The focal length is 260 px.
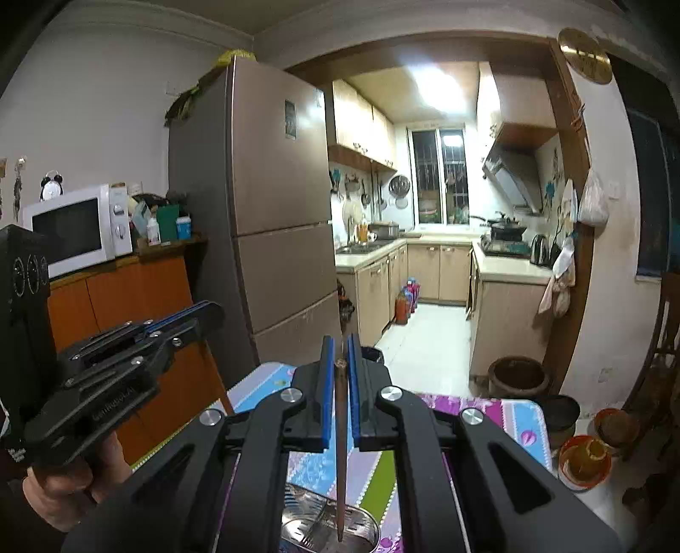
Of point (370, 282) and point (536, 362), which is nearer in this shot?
point (536, 362)

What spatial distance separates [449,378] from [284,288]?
4.513ft

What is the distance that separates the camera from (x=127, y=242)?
2.184 ft

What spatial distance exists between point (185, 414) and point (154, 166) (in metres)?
1.161

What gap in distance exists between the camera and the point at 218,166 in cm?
77.5

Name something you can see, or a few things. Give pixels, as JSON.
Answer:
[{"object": "round shiny metal utensil holder", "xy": [365, 525]}, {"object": "thin brown wooden chopstick", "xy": [341, 446]}]

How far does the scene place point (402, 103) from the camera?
2278 millimetres

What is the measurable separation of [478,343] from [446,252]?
1.525 m

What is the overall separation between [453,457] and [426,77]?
2506 mm

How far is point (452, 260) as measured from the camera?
2745 millimetres

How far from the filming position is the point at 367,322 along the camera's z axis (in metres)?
1.969

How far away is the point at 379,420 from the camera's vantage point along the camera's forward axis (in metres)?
0.071

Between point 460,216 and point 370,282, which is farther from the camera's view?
point 460,216

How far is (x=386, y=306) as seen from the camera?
2.355 m

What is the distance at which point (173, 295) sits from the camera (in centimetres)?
82.7

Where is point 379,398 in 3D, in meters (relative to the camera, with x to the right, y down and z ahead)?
(0.012, 0.037, 0.076)

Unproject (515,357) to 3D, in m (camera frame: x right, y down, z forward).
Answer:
(1.056, 0.463, 1.279)

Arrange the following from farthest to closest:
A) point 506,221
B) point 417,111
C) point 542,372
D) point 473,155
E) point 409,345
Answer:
point 473,155 > point 417,111 > point 409,345 > point 506,221 > point 542,372
